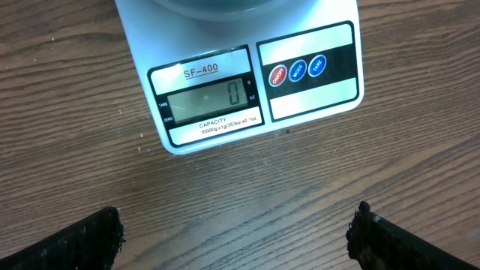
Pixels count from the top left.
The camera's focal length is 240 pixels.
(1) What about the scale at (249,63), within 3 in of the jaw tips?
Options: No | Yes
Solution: No
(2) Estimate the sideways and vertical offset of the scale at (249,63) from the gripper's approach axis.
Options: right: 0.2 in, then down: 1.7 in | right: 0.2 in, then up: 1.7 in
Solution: right: 0.2 in, then up: 1.7 in
